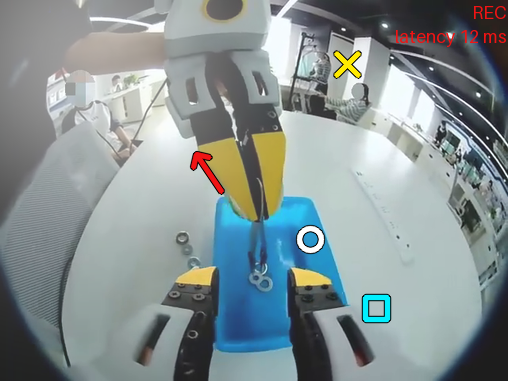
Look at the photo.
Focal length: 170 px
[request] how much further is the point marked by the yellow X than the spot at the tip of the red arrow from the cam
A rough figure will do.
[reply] 233 cm
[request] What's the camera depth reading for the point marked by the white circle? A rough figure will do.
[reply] 20 cm
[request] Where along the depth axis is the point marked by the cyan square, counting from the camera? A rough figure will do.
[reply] 15 cm
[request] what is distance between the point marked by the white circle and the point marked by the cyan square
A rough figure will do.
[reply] 15 cm
